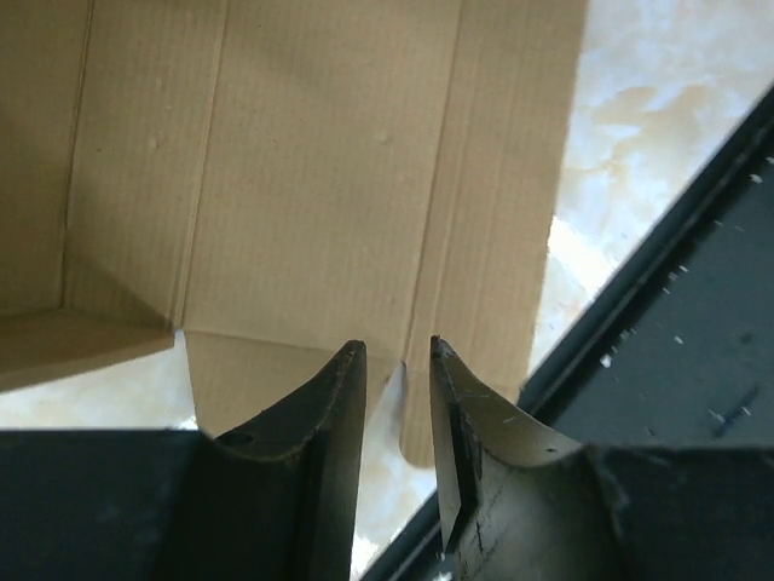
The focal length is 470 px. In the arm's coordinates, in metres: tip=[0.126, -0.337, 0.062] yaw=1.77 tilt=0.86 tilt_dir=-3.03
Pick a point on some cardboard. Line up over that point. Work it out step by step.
Cardboard: pixel (283, 180)
Spot straight below the gripper: (387, 336)
Offset right in the picture ≈ -0.041 m
Offset up in the picture ≈ 0.063 m
Picture right, in the arm's axes = (cos(yaw), sin(yaw)) = (cos(1.77), sin(1.77)) = (-0.198, 0.980)
Picture up, in the arm's axes = (-sin(yaw), cos(yaw)) = (-0.980, -0.198)
Move = offset right * picture right + offset up * picture up = -0.041 * (-0.198, 0.980) + 0.063 * (-0.980, -0.198) = (-0.054, -0.053) m
Goal = tip + move = (0.126, -0.337) + (-0.054, -0.053) = (0.072, -0.390) m
Distance to move = sqrt((-0.054)^2 + (-0.053)^2) = 0.076 m
Lined up to begin with (within 0.02 m)? 0.076 >= 0.02, so no
